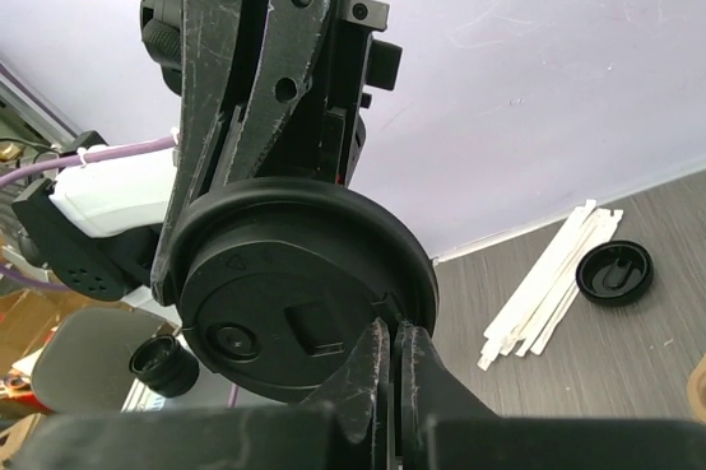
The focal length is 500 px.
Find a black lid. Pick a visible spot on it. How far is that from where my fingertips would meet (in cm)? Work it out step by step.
Where the fingertips would meet: pixel (400, 336), depth ≈ 14.9 cm
Black lid: pixel (616, 273), depth ≈ 61.4 cm
Forward = object depth - fingertip depth = 61.4 - 14.9 = 46.5 cm
Right of the fingertips ≈ 25.8 cm
Down from the fingertips ≈ -2.1 cm
Straight-line distance = √(forward² + right² + down²) = √(46.5² + 25.8² + (-2.1)²) = 53.2 cm
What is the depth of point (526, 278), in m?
0.68
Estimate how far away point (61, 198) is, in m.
0.38
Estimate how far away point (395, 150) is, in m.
0.74
